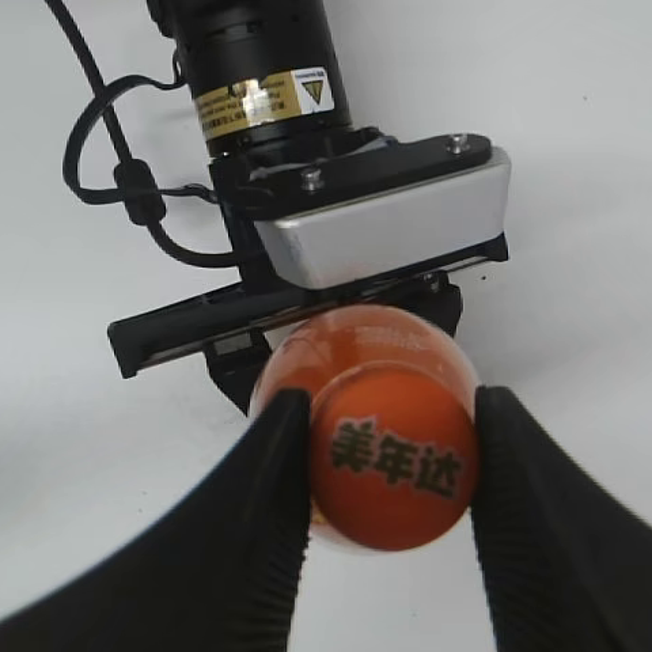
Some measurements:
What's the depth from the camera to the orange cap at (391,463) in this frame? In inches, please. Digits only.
4.1
